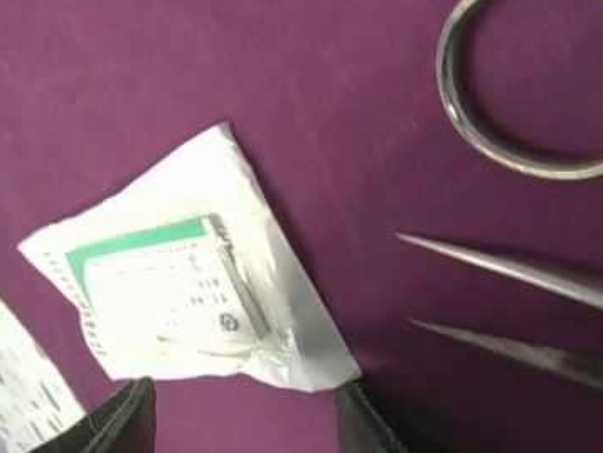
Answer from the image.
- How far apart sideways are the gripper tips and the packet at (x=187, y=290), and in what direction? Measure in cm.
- 1.4 centimetres to the left
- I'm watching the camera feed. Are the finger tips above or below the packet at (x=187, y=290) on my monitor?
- below
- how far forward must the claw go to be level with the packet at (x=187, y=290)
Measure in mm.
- 27 millimetres
